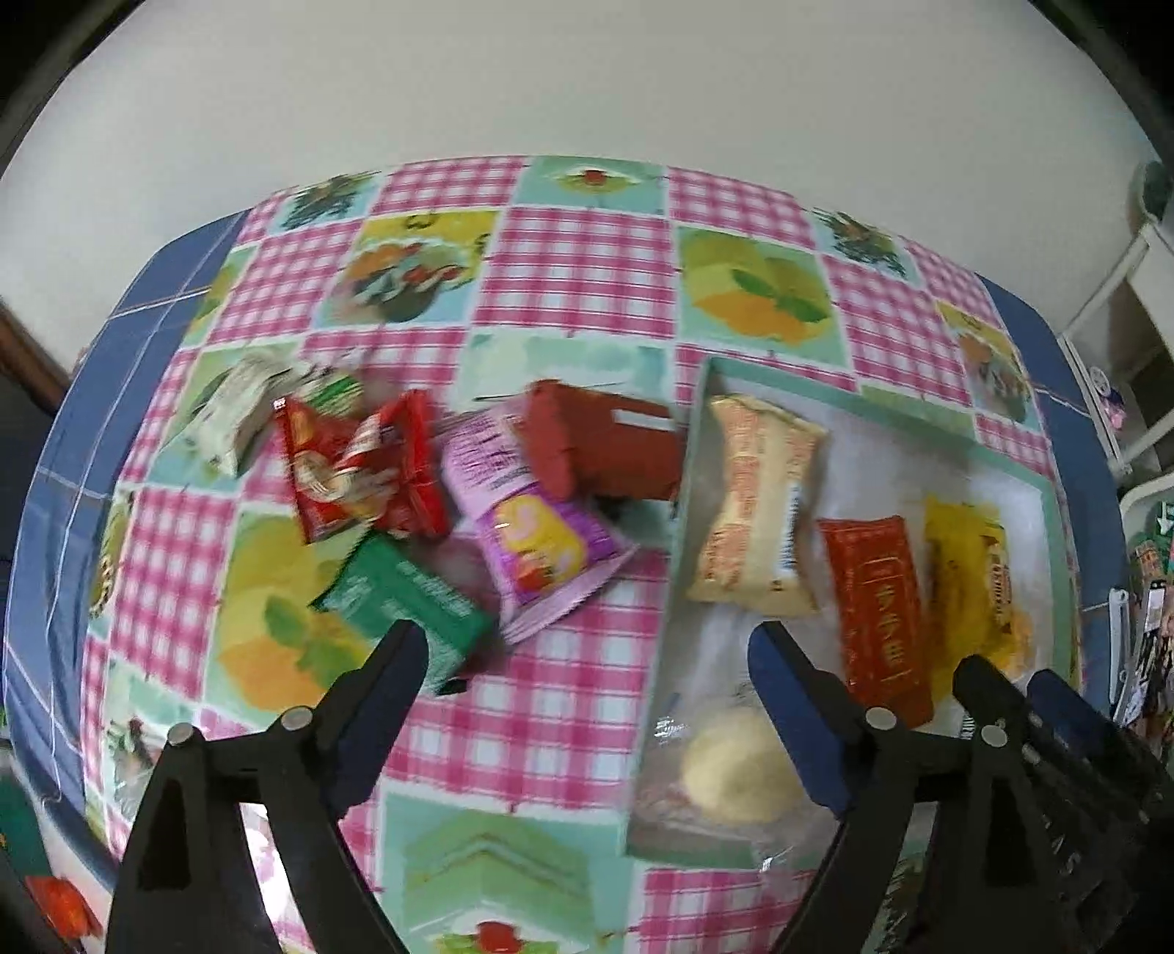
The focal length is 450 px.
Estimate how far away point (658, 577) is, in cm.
20.3
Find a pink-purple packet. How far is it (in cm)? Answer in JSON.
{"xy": [548, 551], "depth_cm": 17.3}
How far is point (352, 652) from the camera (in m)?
0.186
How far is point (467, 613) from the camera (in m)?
0.169
